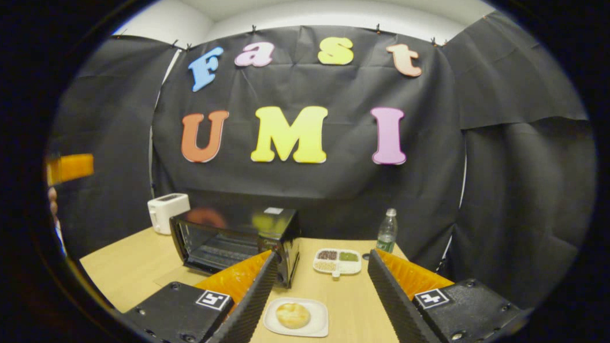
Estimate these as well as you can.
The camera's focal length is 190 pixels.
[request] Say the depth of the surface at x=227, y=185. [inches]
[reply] 35.7 in
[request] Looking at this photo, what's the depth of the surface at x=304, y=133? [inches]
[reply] 34.4 in
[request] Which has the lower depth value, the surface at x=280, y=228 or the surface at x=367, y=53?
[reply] the surface at x=280, y=228
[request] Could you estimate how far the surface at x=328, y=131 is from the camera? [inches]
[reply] 33.7 in
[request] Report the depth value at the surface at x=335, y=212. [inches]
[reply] 32.4 in
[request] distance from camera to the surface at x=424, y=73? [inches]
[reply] 30.0 in
